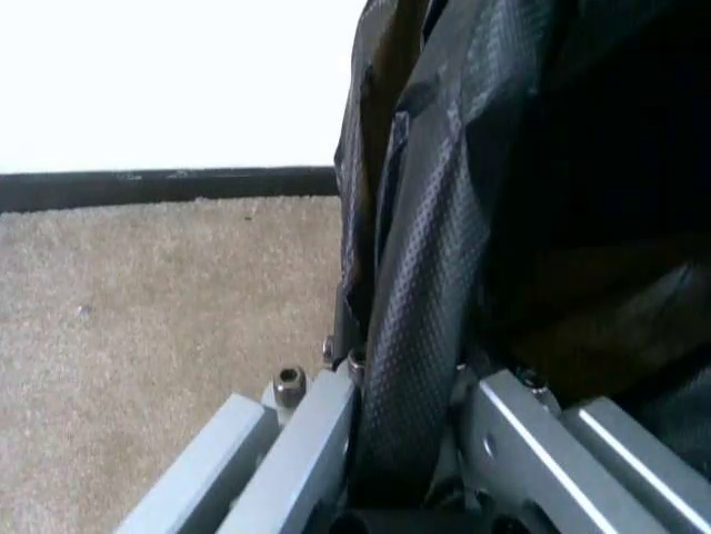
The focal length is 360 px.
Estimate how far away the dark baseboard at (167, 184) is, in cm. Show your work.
Actual span ≈ 4.3 cm
Edge pixels: (167, 171), (168, 201)
Span in the image = √((168 − 167)² + (201 − 171)²) = 30 px
Depth = focal length × actual span ÷ span in the image = 360 × 4.3 ÷ 30 = 51.6 cm
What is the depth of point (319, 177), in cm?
58.8
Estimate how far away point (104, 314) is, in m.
0.490
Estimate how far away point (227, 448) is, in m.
0.071
